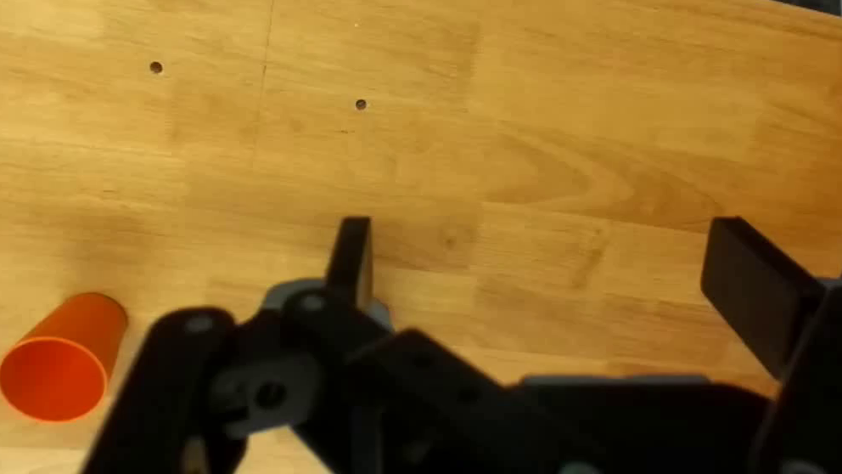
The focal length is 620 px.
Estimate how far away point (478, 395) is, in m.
0.083
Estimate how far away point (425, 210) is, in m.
0.551
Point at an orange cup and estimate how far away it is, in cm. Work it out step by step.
Pixel: (58, 364)
Edges: (35, 325), (104, 393)
Span in the image = √((104 − 35)² + (393 − 325)²) = 97 px
True span ≈ 7.7 cm
Distance from the camera = focal length × true span ÷ span in the image = 620 × 7.7 ÷ 97 = 49.2 cm
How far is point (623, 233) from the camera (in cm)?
58.6
